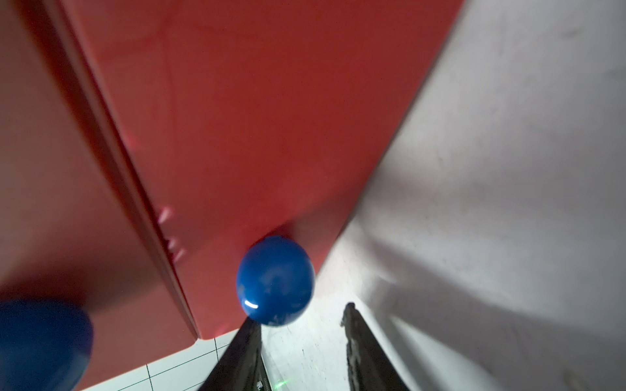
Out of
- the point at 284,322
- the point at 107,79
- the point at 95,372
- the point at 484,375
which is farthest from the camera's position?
the point at 95,372

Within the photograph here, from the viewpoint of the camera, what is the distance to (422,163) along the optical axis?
6.6cm

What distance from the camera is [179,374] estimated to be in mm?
623

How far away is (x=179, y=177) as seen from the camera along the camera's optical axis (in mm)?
53

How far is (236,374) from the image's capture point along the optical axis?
6.3cm

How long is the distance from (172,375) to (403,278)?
0.804 meters

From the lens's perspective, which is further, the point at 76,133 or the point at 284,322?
the point at 284,322

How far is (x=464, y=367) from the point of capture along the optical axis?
0.211ft

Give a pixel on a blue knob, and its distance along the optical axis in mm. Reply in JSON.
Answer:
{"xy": [275, 281], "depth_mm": 76}

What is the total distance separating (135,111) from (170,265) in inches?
2.11

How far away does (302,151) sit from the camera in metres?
0.060

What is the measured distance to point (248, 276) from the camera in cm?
7.8

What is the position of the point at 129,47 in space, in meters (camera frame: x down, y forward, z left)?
(-0.022, 0.035, 0.028)

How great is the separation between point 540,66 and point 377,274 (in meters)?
0.077

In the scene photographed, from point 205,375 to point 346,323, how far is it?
779 mm

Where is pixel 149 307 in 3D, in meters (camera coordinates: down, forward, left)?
(0.042, 0.087, 0.062)

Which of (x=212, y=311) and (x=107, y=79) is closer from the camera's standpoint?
(x=107, y=79)

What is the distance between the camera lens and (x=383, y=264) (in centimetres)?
9.0
